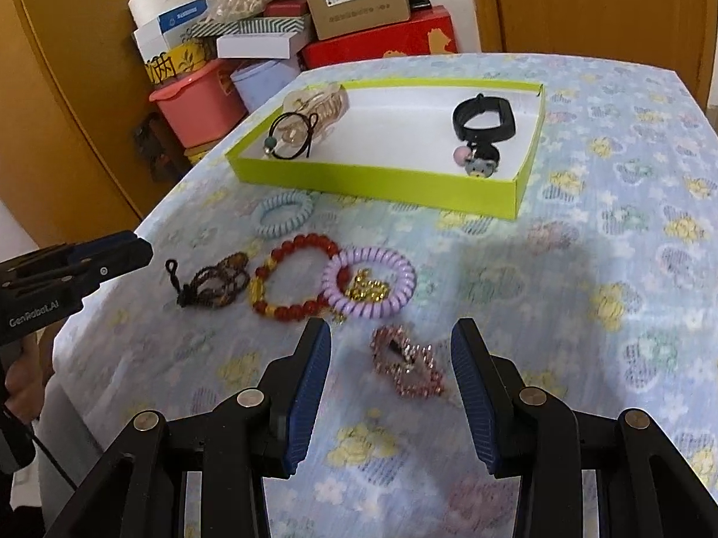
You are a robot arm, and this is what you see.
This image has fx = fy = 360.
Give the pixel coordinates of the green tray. (390, 188)
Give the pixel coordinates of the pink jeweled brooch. (406, 360)
